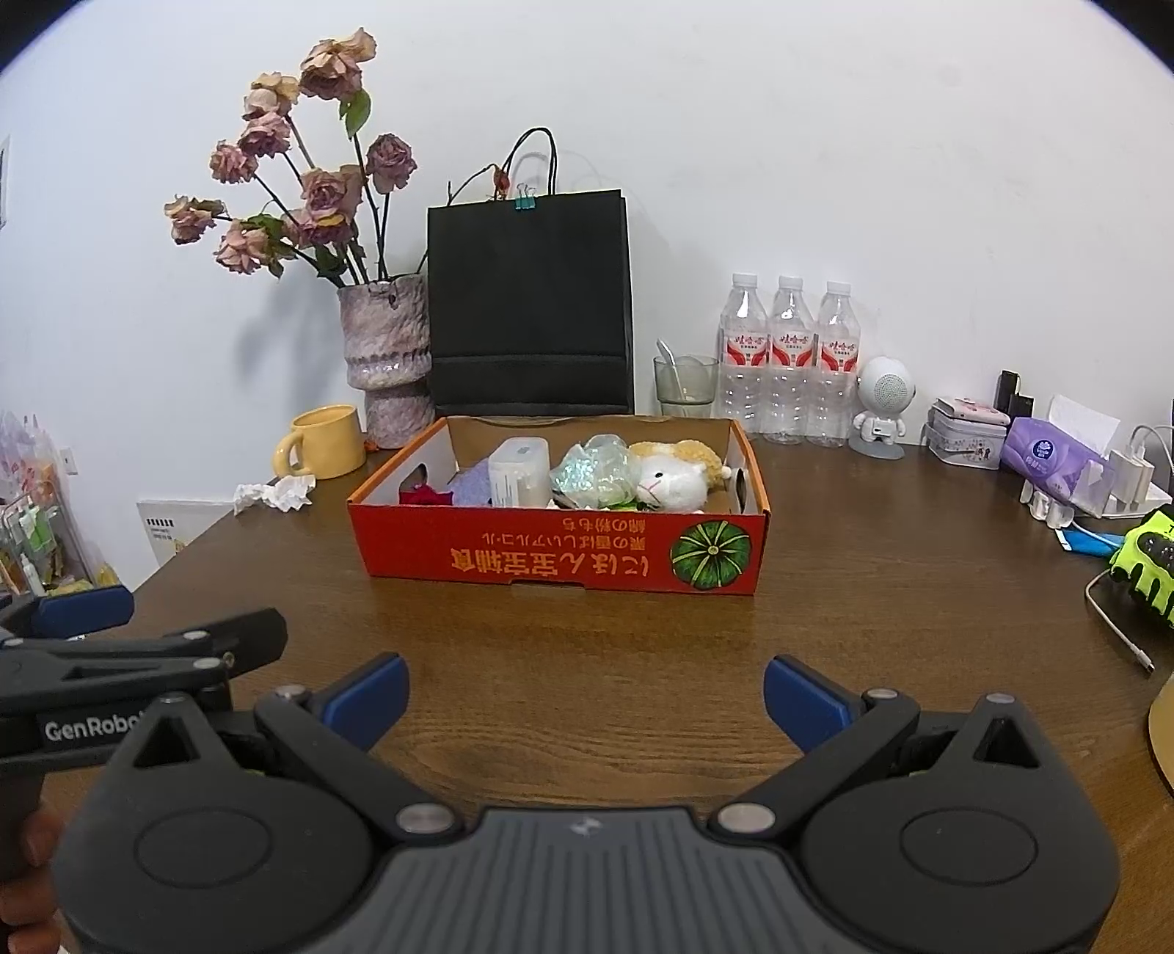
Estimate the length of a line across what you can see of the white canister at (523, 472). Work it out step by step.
Real size ~ 5.4 cm
Endpoints: (488, 474), (549, 472)
Size in the image = sqrt((549 - 488)**2 + (474 - 472)**2) = 61 px
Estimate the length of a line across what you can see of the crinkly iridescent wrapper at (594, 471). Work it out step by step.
Real size ~ 7.9 cm
Endpoints: (551, 476), (639, 467)
Size in the image = sqrt((639 - 551)**2 + (476 - 467)**2) = 88 px
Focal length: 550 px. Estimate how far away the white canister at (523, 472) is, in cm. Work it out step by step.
Depth = focal length * real size / size in the image = 550 * 5.4 / 61 = 48.7 cm
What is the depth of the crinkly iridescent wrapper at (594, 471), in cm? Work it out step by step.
Depth = focal length * real size / size in the image = 550 * 7.9 / 88 = 49.4 cm
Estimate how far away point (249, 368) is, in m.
0.848
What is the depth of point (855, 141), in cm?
53.8
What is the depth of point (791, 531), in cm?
50.1
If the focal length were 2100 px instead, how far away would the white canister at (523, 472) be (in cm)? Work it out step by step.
Depth = focal length * real size / size in the image = 2100 * 5.4 / 61 = 185.9 cm
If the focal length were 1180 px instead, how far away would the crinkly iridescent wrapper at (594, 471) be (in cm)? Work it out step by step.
Depth = focal length * real size / size in the image = 1180 * 7.9 / 88 = 105.9 cm
